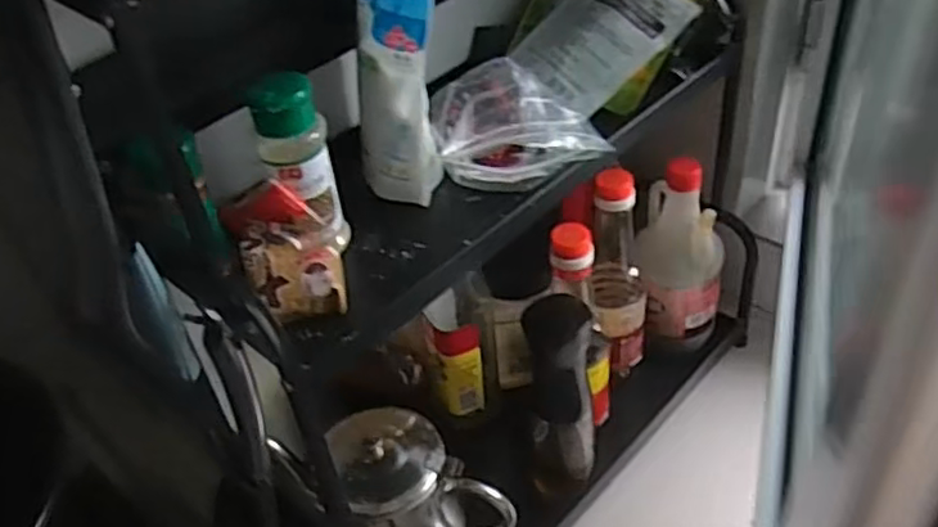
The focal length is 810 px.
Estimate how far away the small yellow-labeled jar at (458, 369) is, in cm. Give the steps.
Edge pixels: (456, 328), (465, 415)
Actual size ≈ 8.2 cm
Apparent size = √((465 − 456)² + (415 − 328)²) = 87 px
Depth = focal length × actual size / apparent size = 810 × 8.2 / 87 = 76.3 cm
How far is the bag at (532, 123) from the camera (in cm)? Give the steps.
Edge pixels: (450, 177), (584, 116)
Actual size ≈ 10.8 cm
Apparent size = √((584 − 450)² + (177 − 116)²) = 147 px
Depth = focal length × actual size / apparent size = 810 × 10.8 / 147 = 59.5 cm
